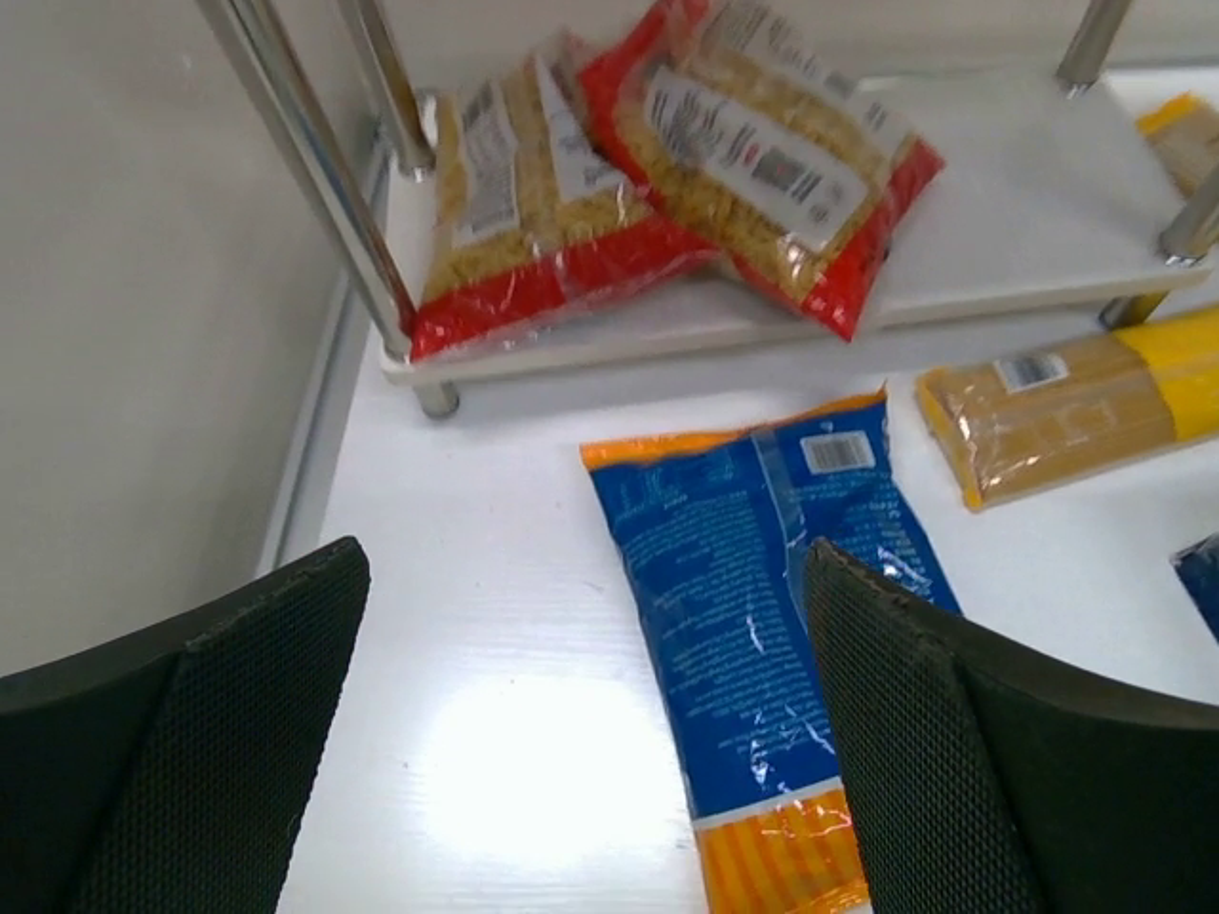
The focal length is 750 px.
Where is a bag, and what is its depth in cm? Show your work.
Position in the image: (751, 141)
Opposite edges: (630, 34), (886, 254)
Span in pixels = √((886 − 630)² + (254 − 34)²) = 338 px
Actual span ≈ 18.2 cm
Distance from the camera = focal length × actual span / span in pixels = 750 × 18.2 / 338 = 40.4 cm
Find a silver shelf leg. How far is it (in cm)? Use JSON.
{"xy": [248, 27], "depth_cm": 25.7}
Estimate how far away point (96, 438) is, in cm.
36.4
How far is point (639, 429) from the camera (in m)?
0.485
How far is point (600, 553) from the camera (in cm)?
44.8
